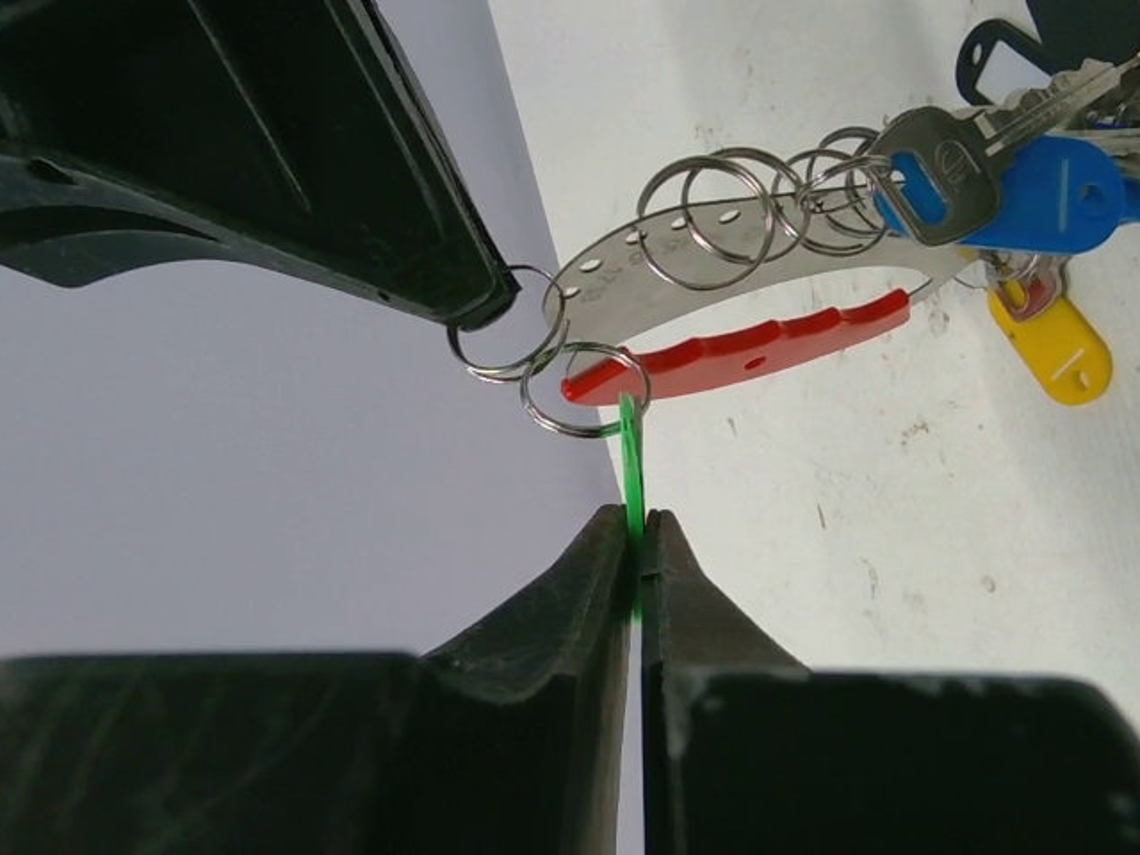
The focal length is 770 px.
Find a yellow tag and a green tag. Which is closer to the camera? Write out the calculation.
Yellow tag: at (1057, 342), depth ~ 21.6 cm
Green tag: at (636, 521), depth ~ 13.3 cm
Comparison: 13.3 < 21.6
Closer: green tag
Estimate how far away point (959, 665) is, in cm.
30.4
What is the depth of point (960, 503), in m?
0.278
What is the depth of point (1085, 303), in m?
0.210
